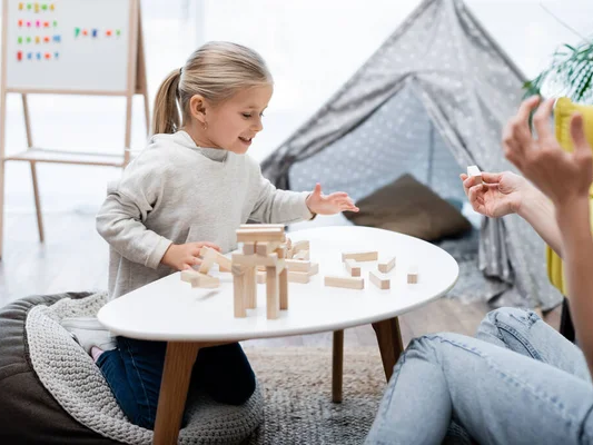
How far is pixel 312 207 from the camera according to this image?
1639 mm

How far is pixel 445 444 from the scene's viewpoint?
1114 millimetres

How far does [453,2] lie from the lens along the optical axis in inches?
116

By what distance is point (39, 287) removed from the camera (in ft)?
8.53

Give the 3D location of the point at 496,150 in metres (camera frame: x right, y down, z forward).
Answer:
(0.74, -0.27, 2.81)

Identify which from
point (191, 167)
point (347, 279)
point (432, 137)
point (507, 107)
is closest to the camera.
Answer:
point (347, 279)

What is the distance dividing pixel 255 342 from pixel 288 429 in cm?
58

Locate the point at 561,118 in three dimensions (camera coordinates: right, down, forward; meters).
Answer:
(0.74, -0.29, 2.12)

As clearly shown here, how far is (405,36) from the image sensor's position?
3.04 m

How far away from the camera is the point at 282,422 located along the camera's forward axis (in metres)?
1.67

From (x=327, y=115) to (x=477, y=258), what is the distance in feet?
2.69

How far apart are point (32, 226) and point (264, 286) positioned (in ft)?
8.32

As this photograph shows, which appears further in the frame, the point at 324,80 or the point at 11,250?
the point at 324,80

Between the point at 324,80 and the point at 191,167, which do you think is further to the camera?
the point at 324,80

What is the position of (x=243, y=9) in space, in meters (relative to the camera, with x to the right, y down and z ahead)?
(-0.25, -1.01, 3.61)

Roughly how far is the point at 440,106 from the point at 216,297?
1.97 meters

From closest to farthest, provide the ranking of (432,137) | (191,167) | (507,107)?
(191,167) < (507,107) < (432,137)

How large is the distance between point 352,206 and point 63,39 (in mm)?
1832

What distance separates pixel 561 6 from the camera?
11.6 ft

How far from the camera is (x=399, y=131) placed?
11.1 feet

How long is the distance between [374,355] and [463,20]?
58.8 inches

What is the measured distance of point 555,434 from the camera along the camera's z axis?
3.13ft
